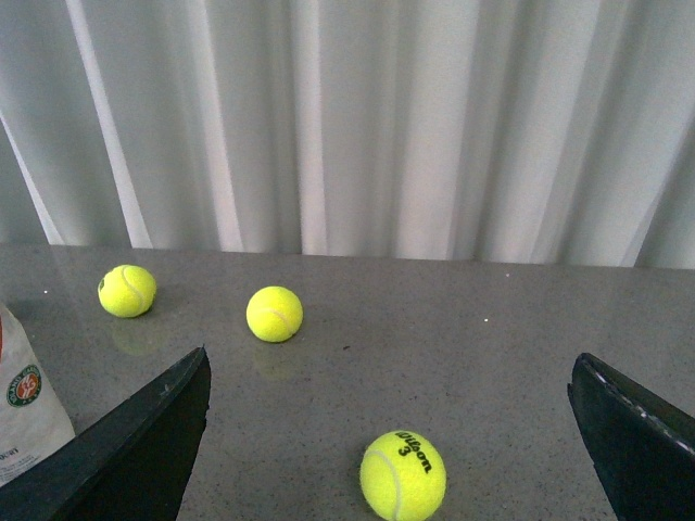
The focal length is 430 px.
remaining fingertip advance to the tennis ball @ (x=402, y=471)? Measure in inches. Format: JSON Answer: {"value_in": 4.8}
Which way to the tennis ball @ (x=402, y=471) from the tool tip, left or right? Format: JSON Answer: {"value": "right"}
